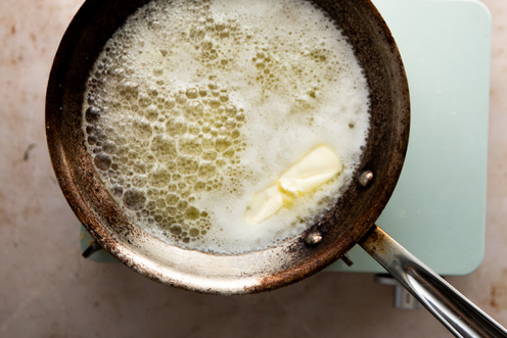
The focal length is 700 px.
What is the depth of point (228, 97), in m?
0.482
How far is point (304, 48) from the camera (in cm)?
48.6
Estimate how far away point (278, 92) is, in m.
0.483
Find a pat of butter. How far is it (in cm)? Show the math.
Position in the image: (295, 183)
Edge pixels: (245, 218), (336, 154)
Size in the image = √((336 − 245)² + (218 − 154)²) = 111 px
Physical size ≈ 7.6 cm
Depth = focal length × physical size / size in the image = 700 × 7.6 / 111 = 47.9 cm
